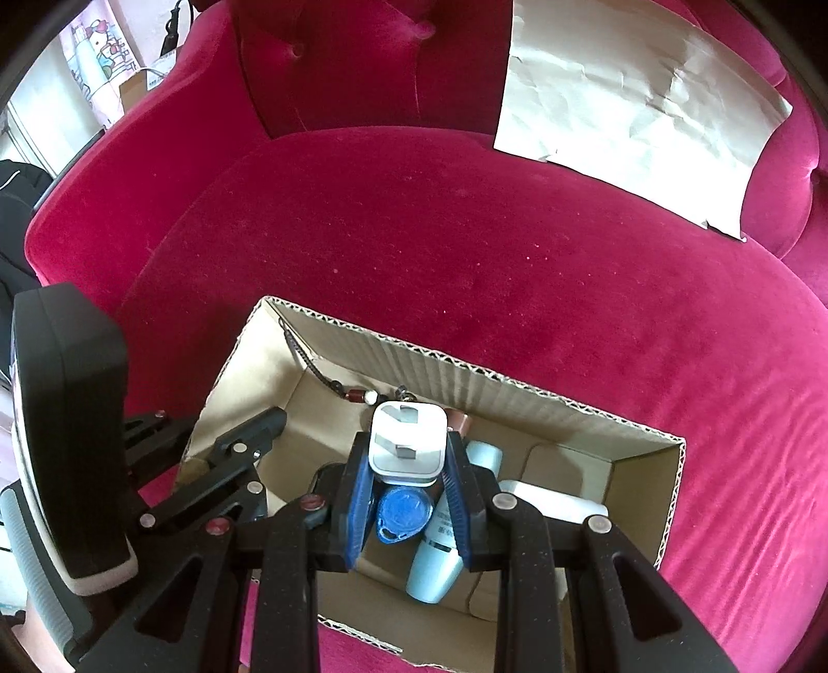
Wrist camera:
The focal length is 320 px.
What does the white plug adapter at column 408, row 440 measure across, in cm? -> Around 2.7 centimeters, I'd say.
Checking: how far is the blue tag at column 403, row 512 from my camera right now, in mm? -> 137 millimeters.
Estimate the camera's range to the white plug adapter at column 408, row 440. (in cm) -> It's roughly 10.8 centimeters from the lens.
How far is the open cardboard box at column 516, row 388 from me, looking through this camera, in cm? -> Close to 11.2 centimeters.
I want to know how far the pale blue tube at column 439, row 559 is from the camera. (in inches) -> Roughly 5.0 inches from the viewpoint.
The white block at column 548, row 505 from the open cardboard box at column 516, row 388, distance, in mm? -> That's roughly 52 millimeters.
